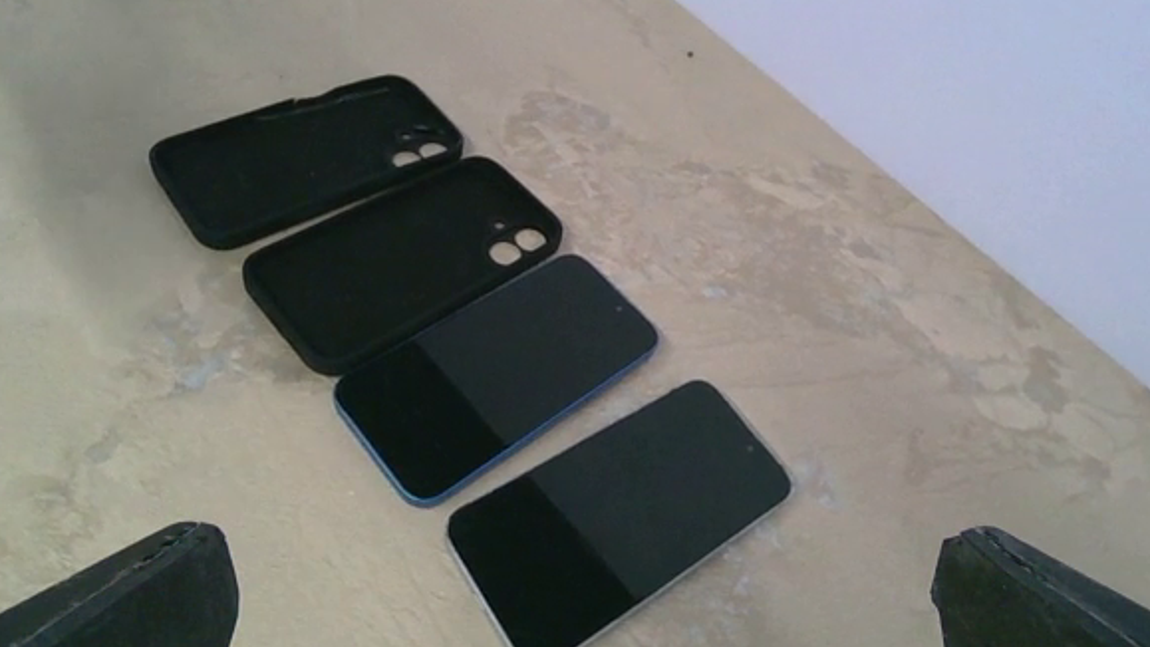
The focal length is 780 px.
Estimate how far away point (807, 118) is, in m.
0.54
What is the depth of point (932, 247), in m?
0.49
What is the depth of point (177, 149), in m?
0.40
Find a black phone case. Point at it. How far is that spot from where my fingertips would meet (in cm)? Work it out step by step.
Where the fingertips would meet: pixel (583, 571), depth ≈ 9.6 cm
Black phone case: pixel (263, 171), depth ≈ 40.0 cm
Ahead = object depth - fingertip depth = 40.0 - 9.6 = 30.4 cm
Right of the fingertips ≈ -16.3 cm
Down from the fingertips ≈ -10.0 cm
Total distance = √(ahead² + right² + down²) = √(30.4² + (-16.3)² + (-10.0)²) = 35.9 cm
